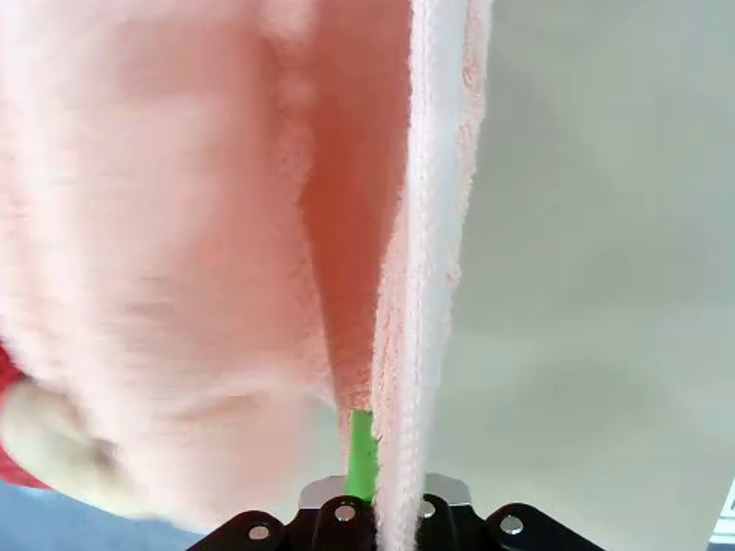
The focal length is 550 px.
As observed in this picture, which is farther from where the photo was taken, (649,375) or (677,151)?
(649,375)

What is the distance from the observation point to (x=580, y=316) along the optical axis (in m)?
0.482

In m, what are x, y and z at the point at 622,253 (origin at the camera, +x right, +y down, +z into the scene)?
(0.231, -0.021, 0.458)

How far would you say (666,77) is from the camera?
413 millimetres

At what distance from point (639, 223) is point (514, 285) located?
13.0 cm

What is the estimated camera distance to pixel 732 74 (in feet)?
1.281

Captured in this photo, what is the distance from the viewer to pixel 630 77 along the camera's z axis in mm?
423

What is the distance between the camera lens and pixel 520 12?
0.442 metres

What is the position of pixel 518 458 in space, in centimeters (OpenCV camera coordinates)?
(15.7, 19.0, 53.1)

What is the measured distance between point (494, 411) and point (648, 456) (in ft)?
0.561

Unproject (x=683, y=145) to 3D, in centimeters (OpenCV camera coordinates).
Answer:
(27.9, -11.9, 42.1)

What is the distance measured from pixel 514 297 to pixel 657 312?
13.8cm

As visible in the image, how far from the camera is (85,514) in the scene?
7.341 feet

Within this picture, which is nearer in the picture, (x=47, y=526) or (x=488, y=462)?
(x=488, y=462)

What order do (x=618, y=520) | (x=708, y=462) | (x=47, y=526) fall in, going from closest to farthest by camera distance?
(x=708, y=462) → (x=618, y=520) → (x=47, y=526)

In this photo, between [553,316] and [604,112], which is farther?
[553,316]

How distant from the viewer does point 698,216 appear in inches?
16.87

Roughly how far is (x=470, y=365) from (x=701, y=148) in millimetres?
303

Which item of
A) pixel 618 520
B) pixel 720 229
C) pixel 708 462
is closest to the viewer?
pixel 720 229

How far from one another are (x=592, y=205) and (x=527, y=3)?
19.3 cm

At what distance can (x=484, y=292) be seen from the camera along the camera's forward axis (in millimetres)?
507

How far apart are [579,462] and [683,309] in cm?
19.0

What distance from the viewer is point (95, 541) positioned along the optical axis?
226.9cm
